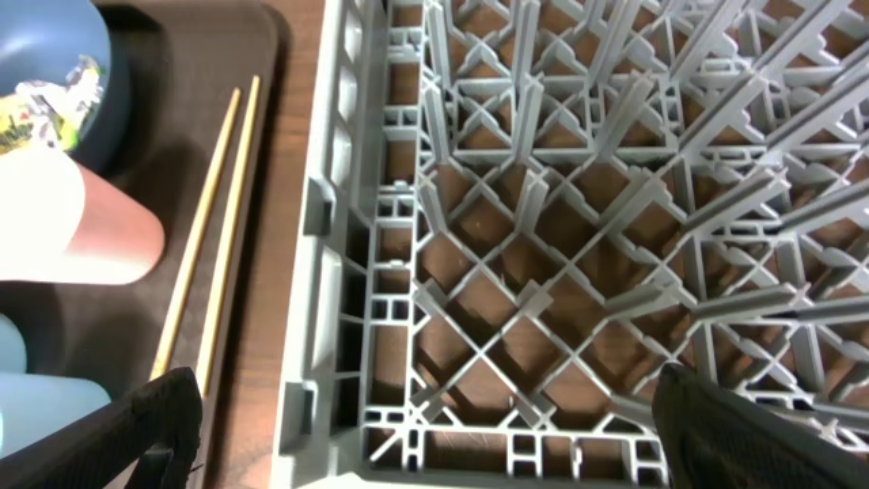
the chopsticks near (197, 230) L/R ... left
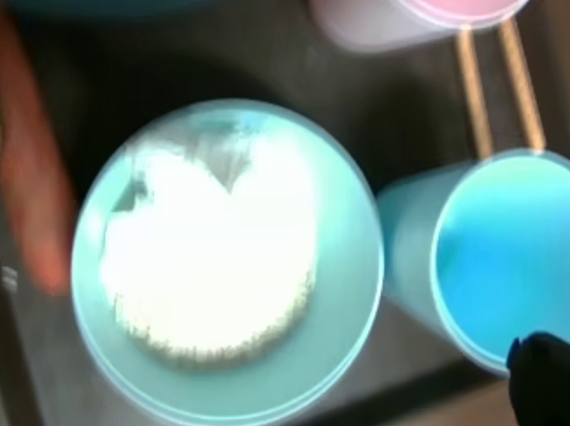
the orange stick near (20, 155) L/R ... left
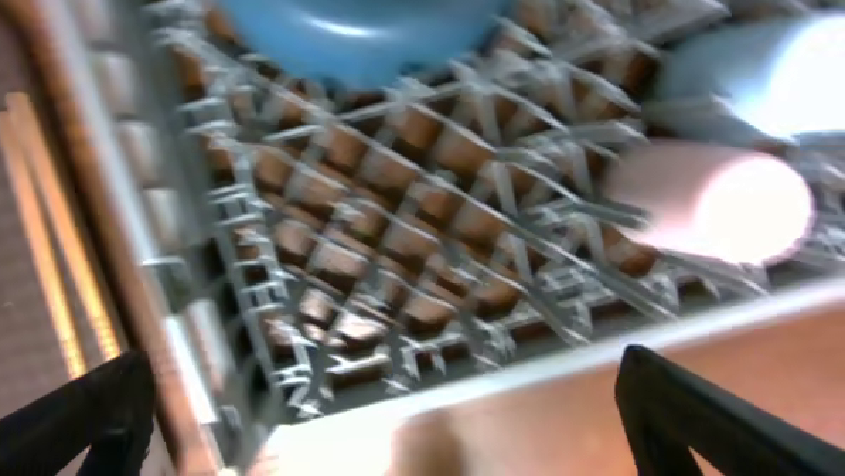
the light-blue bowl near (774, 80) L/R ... right
